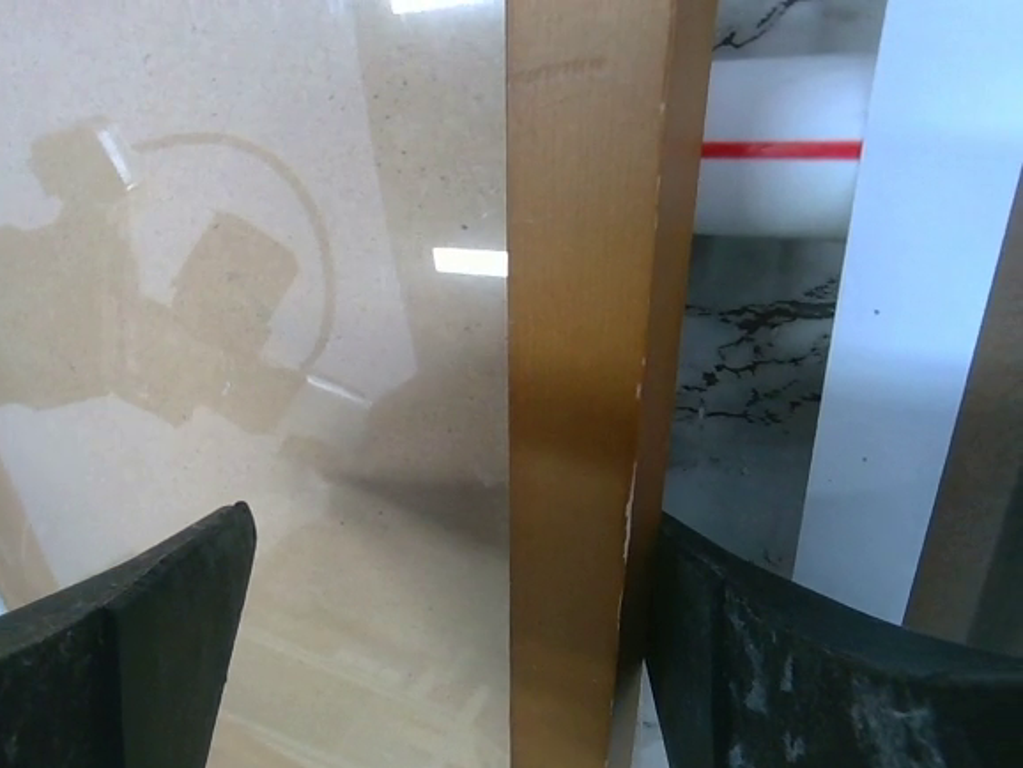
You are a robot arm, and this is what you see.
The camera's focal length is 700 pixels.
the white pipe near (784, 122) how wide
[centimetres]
Looks like 1.9 centimeters.

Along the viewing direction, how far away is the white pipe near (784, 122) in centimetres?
Around 8.8 centimeters.

